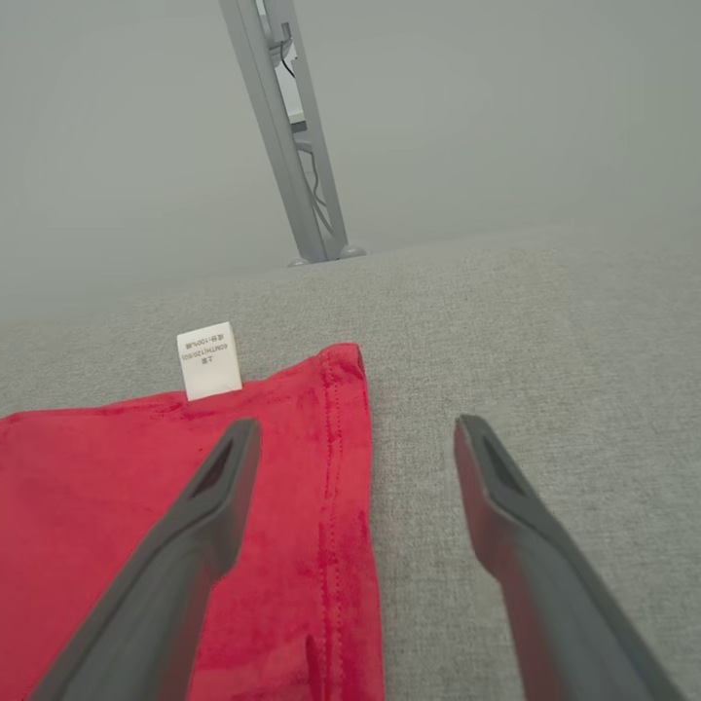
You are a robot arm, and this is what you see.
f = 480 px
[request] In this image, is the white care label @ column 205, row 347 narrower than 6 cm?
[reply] yes
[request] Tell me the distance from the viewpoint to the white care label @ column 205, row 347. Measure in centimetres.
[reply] about 21.3 cm
